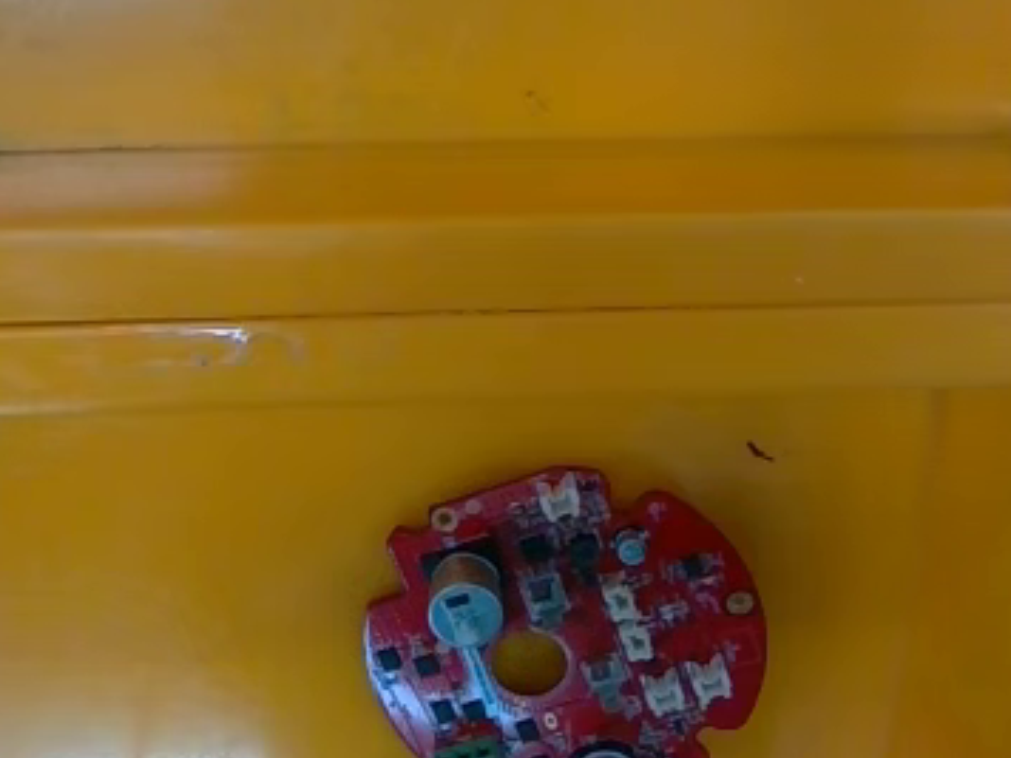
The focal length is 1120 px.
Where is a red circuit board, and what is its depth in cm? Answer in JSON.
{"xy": [651, 625], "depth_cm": 25.5}
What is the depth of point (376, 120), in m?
0.231
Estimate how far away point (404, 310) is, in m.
0.178
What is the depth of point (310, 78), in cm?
22.8
